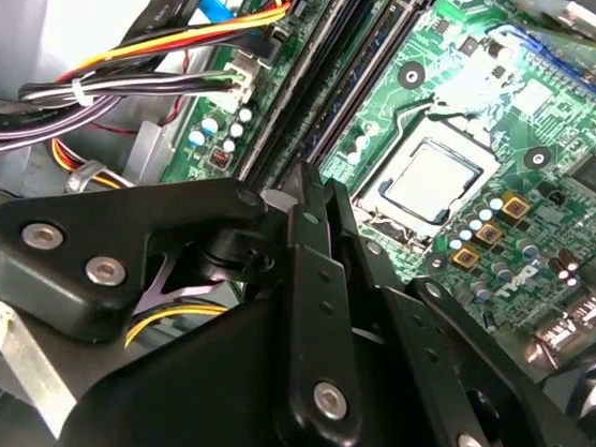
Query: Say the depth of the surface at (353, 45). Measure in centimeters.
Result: 18.4 centimetres
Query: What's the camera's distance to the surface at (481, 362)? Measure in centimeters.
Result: 10.3 centimetres
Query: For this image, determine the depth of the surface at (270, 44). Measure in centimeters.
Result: 16.5 centimetres
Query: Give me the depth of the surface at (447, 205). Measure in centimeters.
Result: 21.8 centimetres
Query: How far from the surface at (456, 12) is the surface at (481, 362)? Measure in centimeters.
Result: 14.4 centimetres
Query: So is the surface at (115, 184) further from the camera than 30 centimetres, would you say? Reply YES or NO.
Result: NO
